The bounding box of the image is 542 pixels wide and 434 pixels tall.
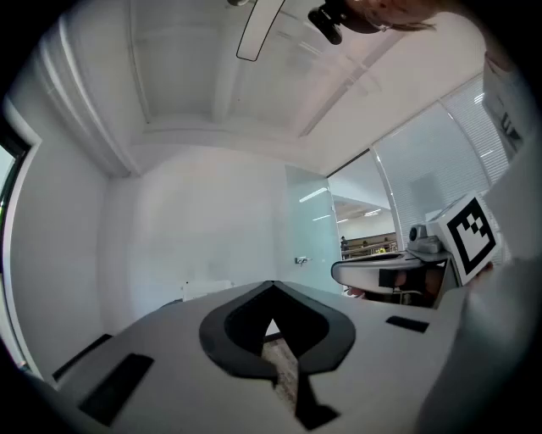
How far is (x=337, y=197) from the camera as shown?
8.107 feet

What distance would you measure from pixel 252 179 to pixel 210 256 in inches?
42.32

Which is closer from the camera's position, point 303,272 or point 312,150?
point 303,272

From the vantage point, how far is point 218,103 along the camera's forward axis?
59.34 inches

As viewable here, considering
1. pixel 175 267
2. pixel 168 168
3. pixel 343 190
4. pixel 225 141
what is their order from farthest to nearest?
pixel 343 190, pixel 225 141, pixel 168 168, pixel 175 267

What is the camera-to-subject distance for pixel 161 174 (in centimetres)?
120.6

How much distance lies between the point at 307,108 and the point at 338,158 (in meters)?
1.104

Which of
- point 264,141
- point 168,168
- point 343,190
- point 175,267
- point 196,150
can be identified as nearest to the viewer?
point 175,267

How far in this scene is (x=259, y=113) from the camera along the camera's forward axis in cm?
198.4

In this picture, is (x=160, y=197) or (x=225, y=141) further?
(x=225, y=141)

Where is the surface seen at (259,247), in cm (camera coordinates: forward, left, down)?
(146.7, 14.0, 35.2)

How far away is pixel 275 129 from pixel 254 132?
0.500 m

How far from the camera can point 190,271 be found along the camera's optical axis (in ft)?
3.692

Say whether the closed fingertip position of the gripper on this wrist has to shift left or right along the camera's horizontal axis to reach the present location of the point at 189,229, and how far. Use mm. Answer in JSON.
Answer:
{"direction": "left", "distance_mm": 880}

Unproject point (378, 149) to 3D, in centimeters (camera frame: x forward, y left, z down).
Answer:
(124.4, -136.4, -86.5)

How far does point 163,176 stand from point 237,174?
91.2cm

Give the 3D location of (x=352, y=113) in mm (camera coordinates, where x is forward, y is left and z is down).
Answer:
(1681, -1450, -1859)

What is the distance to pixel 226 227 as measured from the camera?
137.7 centimetres

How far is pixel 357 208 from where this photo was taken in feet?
12.529

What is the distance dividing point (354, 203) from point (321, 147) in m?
1.536

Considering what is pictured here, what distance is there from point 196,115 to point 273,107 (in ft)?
4.526

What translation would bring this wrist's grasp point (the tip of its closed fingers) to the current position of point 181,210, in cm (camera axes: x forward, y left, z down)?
(111.8, 98.7, -12.3)

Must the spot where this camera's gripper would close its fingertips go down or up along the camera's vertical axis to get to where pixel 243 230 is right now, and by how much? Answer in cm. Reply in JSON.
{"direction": "down", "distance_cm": 9.8}

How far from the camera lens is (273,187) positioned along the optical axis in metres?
1.731

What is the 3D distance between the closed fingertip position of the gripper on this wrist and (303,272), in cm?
162.1

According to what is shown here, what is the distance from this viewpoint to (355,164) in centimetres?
171.1
